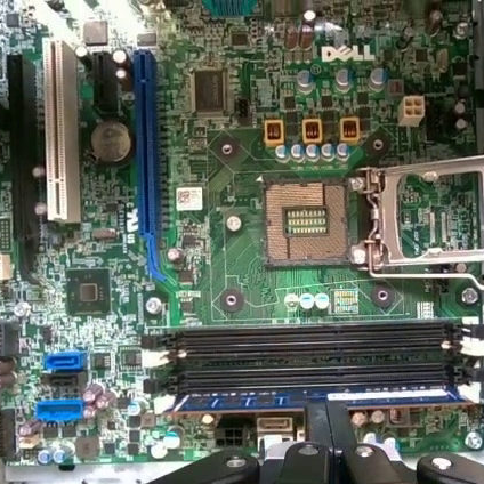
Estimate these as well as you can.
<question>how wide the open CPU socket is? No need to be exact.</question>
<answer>40 millimeters</answer>
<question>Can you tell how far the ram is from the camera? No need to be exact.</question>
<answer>209 millimeters</answer>
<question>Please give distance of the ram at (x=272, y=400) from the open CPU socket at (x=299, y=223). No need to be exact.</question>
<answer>86 millimeters</answer>
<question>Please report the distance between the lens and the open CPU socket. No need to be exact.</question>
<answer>223 millimeters</answer>
